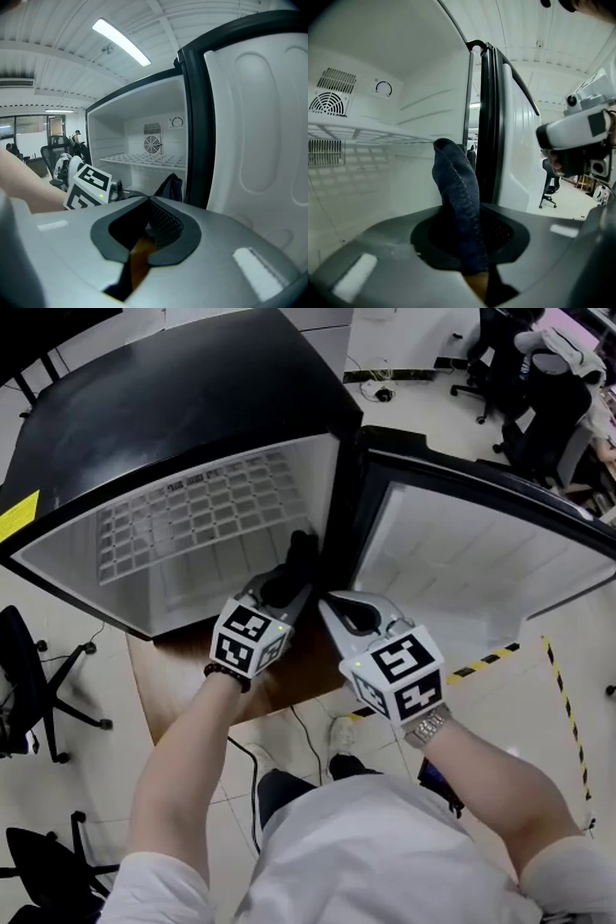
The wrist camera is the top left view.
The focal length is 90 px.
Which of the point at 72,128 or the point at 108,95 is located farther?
the point at 72,128

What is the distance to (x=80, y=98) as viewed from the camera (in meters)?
2.519

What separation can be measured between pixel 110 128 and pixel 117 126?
0.047 m

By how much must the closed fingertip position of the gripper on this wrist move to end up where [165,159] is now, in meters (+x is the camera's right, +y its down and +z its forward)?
(0.055, -0.032, 0.221)

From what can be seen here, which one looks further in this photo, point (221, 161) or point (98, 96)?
point (98, 96)

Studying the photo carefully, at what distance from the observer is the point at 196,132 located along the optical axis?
0.104m

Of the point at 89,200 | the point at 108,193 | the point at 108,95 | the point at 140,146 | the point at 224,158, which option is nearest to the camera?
the point at 224,158

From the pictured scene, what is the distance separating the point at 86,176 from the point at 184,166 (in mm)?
215

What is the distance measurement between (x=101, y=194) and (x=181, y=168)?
179 millimetres

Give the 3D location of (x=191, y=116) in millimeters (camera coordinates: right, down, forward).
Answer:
(51, -50, 110)

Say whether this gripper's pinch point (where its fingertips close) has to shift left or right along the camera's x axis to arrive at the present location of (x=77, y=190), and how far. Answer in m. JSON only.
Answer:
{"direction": "left", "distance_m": 0.098}

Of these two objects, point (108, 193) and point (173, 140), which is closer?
point (108, 193)

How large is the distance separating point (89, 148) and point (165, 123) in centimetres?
33.9

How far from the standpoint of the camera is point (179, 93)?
199 mm

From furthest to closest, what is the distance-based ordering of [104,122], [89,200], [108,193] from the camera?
[104,122] > [108,193] > [89,200]

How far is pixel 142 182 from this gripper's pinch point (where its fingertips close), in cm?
41.0

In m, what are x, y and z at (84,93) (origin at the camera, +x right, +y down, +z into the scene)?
(-2.570, -2.261, 2.465)

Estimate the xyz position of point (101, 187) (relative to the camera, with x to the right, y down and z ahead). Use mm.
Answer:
(-87, 55, 132)

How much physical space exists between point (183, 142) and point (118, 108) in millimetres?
282

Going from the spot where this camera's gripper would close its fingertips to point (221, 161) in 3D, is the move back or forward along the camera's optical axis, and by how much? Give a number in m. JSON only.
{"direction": "back", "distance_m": 0.025}

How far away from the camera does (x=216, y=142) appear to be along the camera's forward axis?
8.2cm

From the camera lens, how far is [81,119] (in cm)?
346.1

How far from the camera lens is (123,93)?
206 mm

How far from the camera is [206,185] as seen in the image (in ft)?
0.361

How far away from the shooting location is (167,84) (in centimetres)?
16.8

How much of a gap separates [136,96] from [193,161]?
21.7 centimetres

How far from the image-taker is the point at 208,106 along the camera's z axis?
0.285 feet
